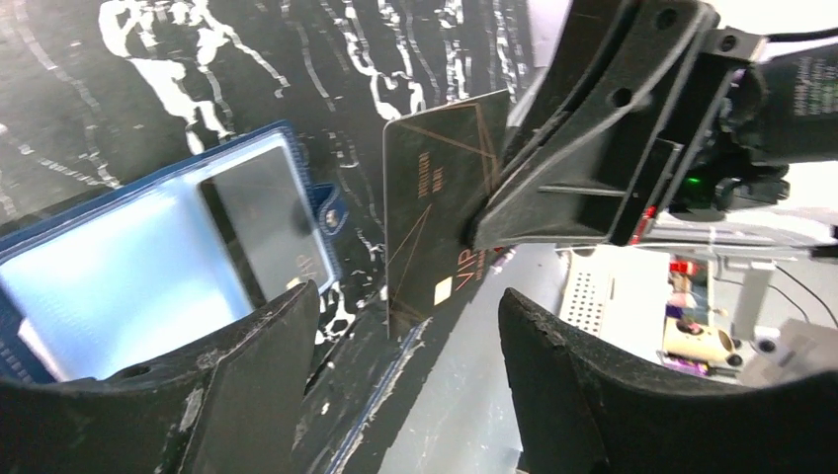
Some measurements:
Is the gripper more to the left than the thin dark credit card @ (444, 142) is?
Yes

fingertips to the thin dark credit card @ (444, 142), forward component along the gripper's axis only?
~0.025 metres

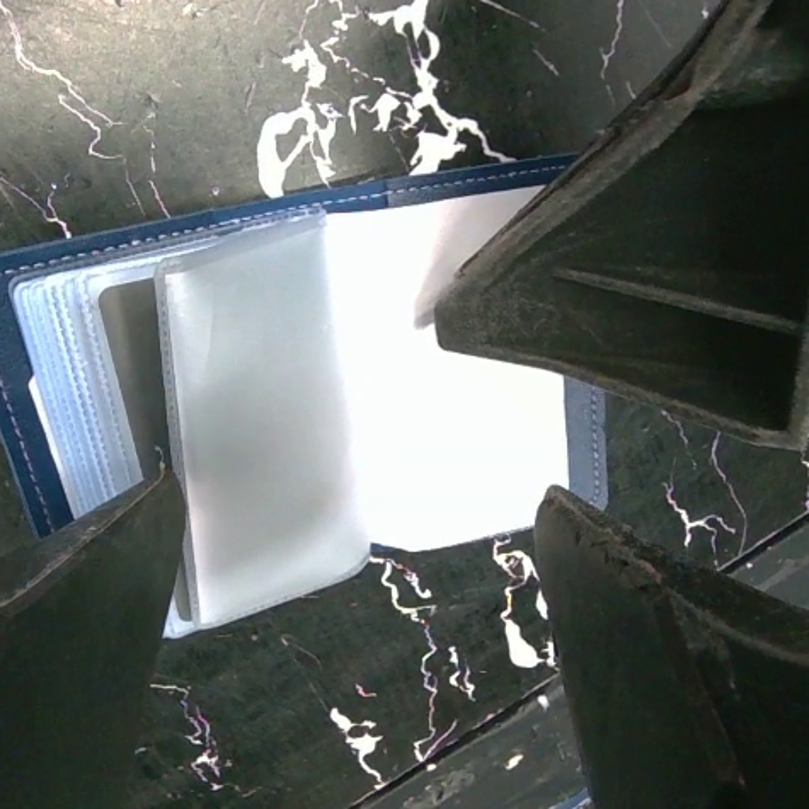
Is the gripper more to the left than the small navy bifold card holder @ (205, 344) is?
No

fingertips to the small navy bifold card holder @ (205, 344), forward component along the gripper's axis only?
~0.029 metres

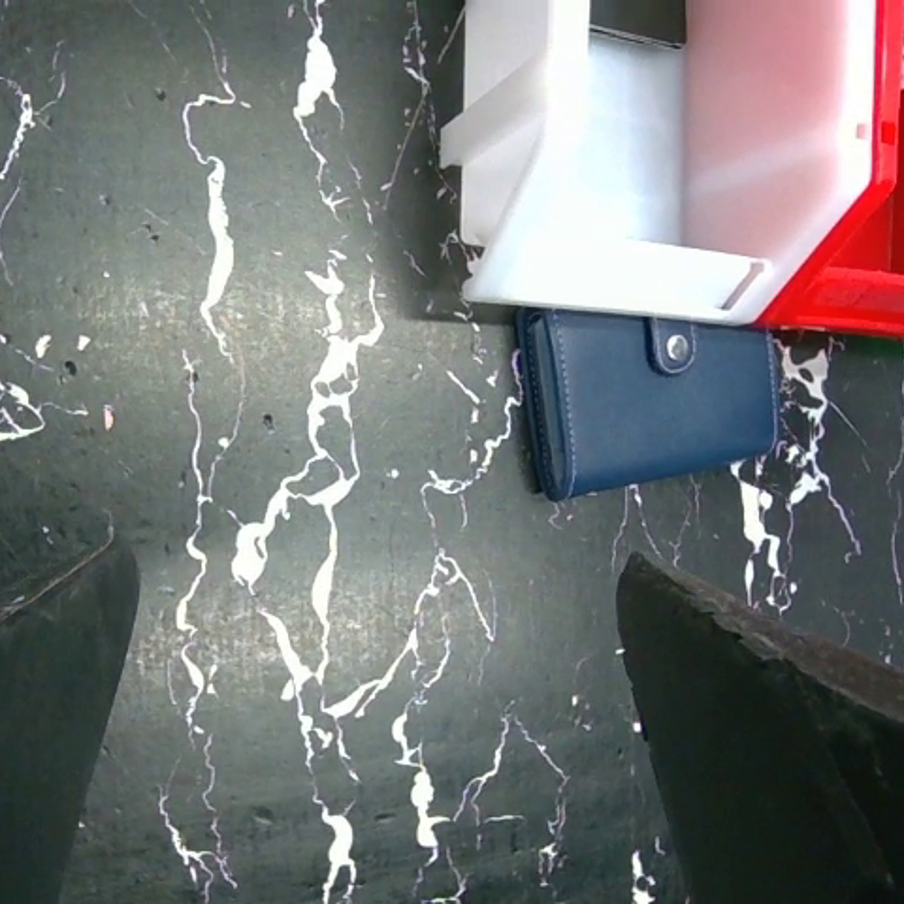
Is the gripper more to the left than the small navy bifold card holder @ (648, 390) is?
Yes

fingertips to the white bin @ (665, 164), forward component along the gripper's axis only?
~0.218 metres

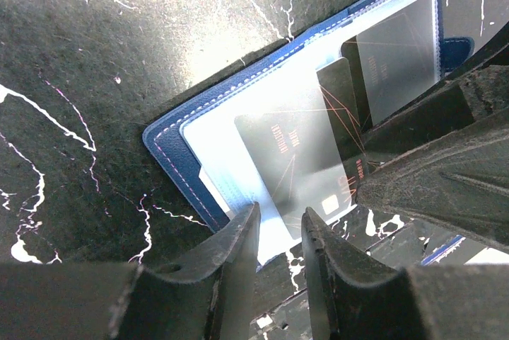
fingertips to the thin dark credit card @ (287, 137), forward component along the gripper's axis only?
~0.018 metres

